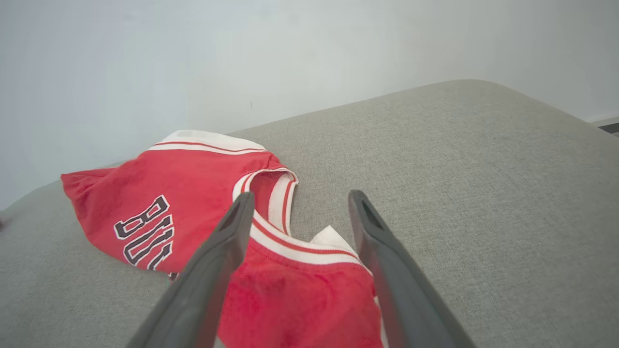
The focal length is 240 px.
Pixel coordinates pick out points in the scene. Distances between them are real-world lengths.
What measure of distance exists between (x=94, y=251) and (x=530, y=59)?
3.029ft

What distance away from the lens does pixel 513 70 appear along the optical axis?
567mm

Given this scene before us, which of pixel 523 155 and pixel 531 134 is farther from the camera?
pixel 531 134

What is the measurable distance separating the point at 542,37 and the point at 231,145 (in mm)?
747

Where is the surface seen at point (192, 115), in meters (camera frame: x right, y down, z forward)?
(-0.307, -0.200, 0.609)

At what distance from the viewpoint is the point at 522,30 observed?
20.37 inches

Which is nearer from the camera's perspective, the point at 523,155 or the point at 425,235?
the point at 425,235

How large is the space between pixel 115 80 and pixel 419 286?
756mm

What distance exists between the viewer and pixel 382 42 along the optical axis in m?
0.529

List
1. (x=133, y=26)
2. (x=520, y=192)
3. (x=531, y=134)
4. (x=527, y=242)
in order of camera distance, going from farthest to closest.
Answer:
(x=133, y=26), (x=531, y=134), (x=520, y=192), (x=527, y=242)

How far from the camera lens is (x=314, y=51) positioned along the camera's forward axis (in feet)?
1.757

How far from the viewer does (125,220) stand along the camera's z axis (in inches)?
9.40

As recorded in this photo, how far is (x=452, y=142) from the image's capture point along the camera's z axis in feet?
0.888

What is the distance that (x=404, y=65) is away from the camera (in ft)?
1.832

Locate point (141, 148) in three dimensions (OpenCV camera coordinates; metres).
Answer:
(-0.473, -0.125, 0.650)

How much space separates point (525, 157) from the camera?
230mm

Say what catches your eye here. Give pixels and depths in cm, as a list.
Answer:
- jersey [194, 207]: 23.0 cm

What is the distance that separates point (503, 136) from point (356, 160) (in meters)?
0.166
